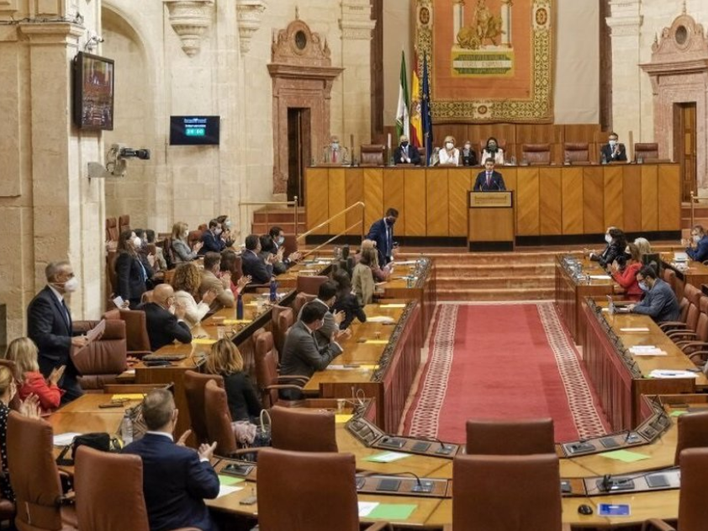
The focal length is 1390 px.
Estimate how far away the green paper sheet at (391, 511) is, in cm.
638.7
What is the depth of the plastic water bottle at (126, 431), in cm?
796.5
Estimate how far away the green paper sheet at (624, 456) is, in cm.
750.4
